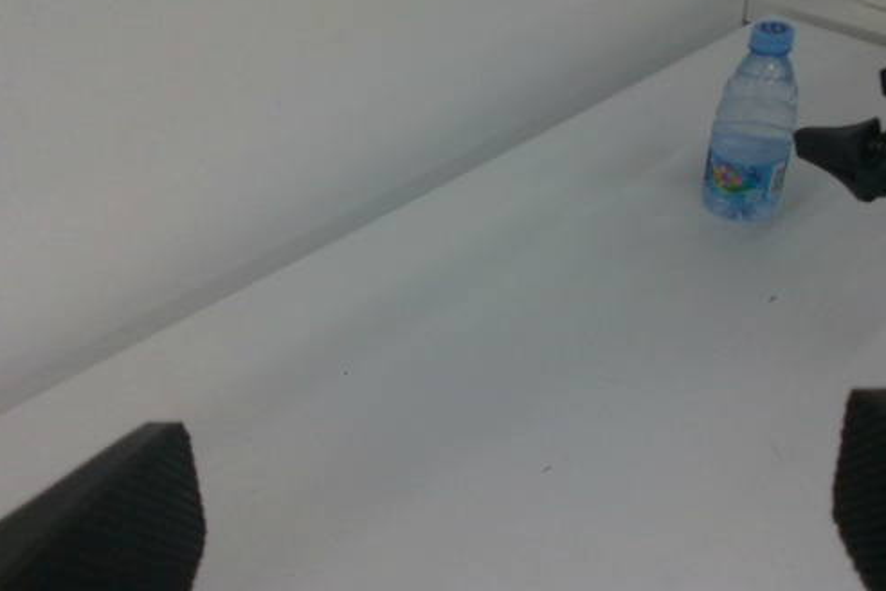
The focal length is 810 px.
Q1. Give your best guess for how wide the bottle is.
A: 11.1 centimeters
B: 5.8 centimeters
C: 3.0 centimeters
D: 1.6 centimeters
A1. B

Q2. Please estimate the real-world length of the bottle, taking its longest visible dimension.
A: 9.0 centimeters
B: 15.9 centimeters
A2. B

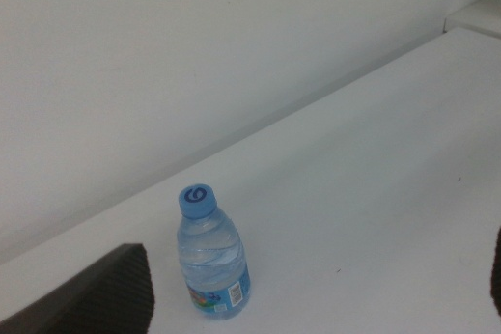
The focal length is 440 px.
Q3. Give your best guess for how wide the blue cap is.
A: 4.6 centimeters
B: 10.2 centimeters
C: 3.1 centimeters
D: 6.9 centimeters
A3. C

